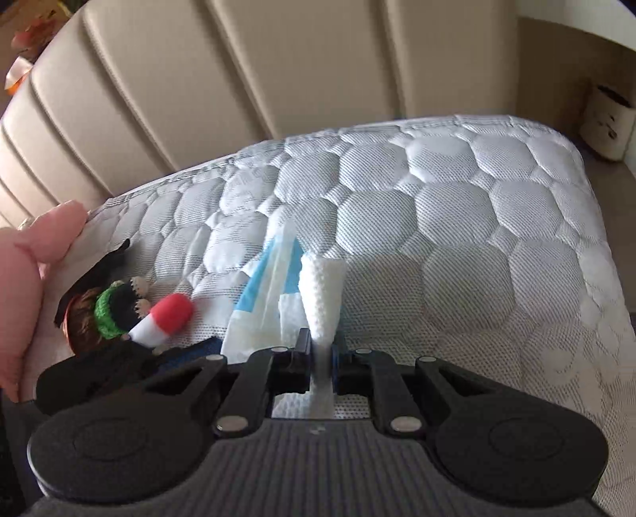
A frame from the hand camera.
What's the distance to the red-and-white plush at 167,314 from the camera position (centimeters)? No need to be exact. 23 centimeters
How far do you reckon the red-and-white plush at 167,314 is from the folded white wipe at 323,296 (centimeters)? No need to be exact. 17 centimeters
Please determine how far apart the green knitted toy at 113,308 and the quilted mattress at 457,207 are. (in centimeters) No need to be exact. 33 centimeters
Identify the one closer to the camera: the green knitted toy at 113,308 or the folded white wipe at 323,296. the folded white wipe
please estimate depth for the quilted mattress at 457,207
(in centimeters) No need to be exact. 23 centimeters
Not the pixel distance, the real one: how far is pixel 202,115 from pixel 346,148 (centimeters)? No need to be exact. 21 centimeters
